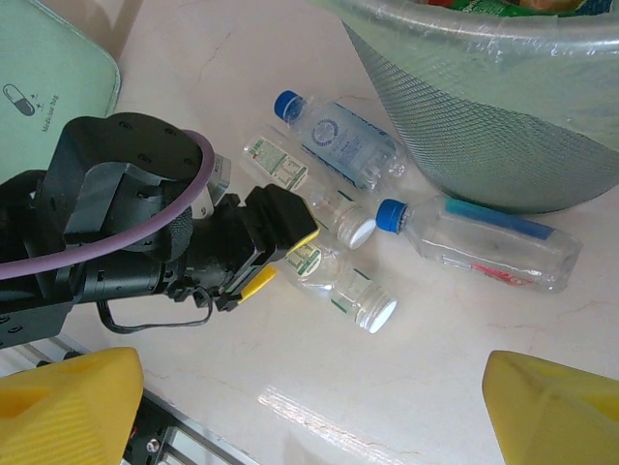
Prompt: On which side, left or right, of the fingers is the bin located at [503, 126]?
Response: right

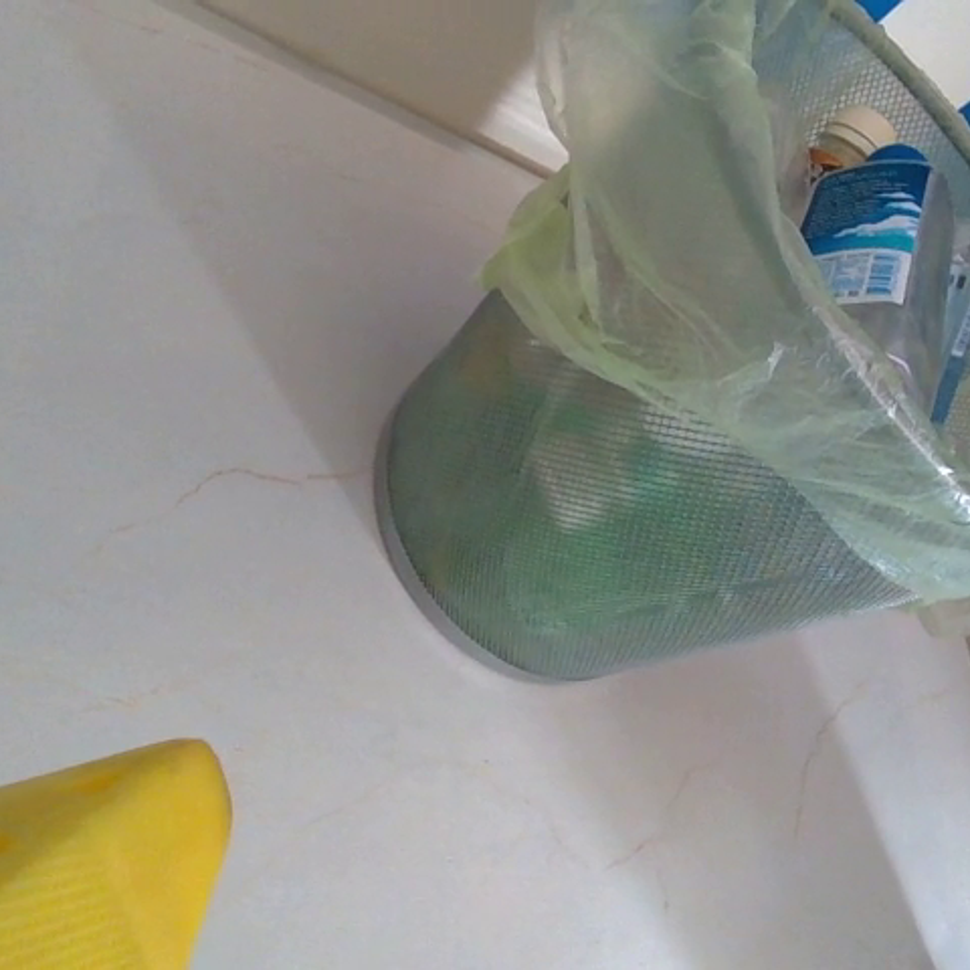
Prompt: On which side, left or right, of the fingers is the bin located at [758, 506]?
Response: right

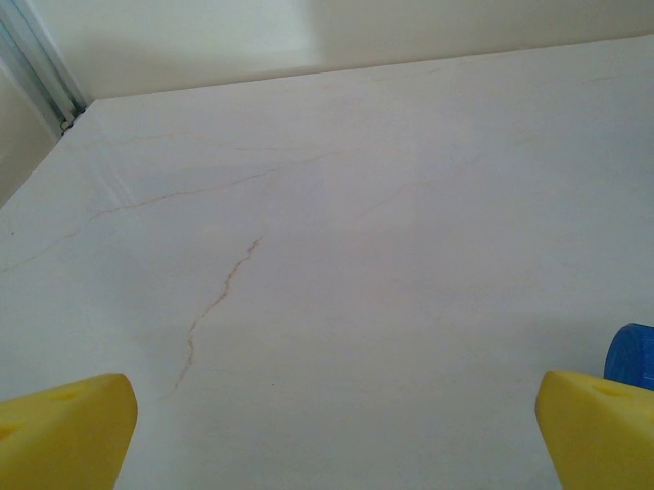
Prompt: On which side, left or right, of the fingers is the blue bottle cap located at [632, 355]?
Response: right

